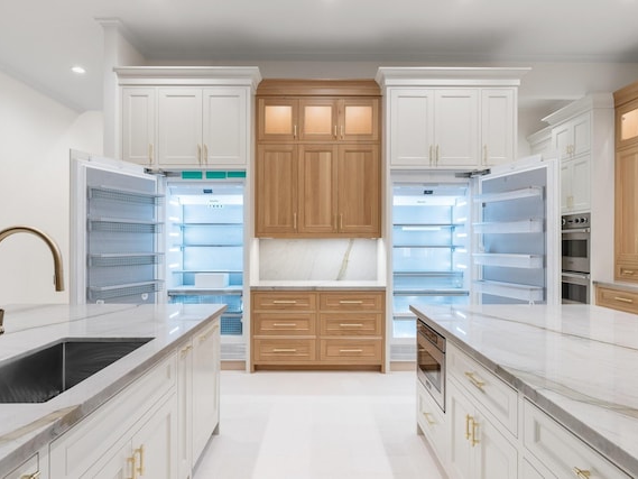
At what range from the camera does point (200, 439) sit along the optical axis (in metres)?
2.18

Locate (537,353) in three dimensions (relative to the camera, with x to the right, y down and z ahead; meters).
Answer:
(0.77, 0.40, 1.42)

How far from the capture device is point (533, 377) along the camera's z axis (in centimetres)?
119

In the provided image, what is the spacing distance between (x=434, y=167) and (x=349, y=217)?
37.5 inches

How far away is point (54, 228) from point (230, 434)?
4.88m

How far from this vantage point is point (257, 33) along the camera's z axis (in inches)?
156

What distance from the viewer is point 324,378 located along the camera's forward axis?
3.78 metres

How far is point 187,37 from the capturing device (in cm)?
406

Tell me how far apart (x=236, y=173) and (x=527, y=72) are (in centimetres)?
312

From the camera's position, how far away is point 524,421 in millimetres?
1260

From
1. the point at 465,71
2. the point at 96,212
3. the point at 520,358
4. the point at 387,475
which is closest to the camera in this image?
the point at 520,358

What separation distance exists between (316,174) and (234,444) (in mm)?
2525

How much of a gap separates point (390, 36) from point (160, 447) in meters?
3.93

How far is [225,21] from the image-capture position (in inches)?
148

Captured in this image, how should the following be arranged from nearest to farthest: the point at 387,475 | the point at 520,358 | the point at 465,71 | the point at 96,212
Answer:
the point at 520,358 → the point at 387,475 → the point at 96,212 → the point at 465,71

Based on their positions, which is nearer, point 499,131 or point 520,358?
point 520,358

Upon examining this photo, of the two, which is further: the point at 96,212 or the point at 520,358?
the point at 96,212

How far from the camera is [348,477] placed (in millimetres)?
2201

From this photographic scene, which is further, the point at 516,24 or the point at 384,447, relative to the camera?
the point at 516,24

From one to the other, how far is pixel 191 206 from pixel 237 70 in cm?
148

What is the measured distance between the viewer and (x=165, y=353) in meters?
1.56

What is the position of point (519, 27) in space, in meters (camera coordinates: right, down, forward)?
(1.89, -2.00, 3.82)

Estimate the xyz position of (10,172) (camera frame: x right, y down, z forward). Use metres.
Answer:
(-3.85, -0.84, 5.10)
